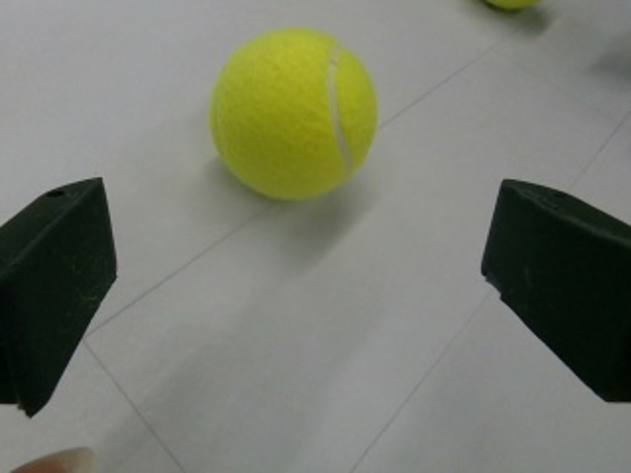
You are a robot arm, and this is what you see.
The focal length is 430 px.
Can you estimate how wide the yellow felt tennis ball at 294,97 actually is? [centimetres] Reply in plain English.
Measured across, the yellow felt tennis ball at 294,97 comes to 6.1 centimetres.
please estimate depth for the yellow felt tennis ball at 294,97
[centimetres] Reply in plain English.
The camera is separated from the yellow felt tennis ball at 294,97 by 14.2 centimetres.
